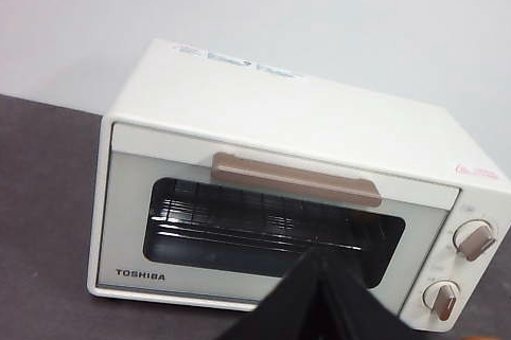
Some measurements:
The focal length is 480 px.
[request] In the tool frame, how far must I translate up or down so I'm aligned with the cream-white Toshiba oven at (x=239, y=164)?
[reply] It's 2.1 inches down in the gripper's frame.
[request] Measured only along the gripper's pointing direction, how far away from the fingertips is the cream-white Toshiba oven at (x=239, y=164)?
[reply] 9.3 inches.
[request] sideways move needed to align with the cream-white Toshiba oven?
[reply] Roughly 2.4 inches to the left.
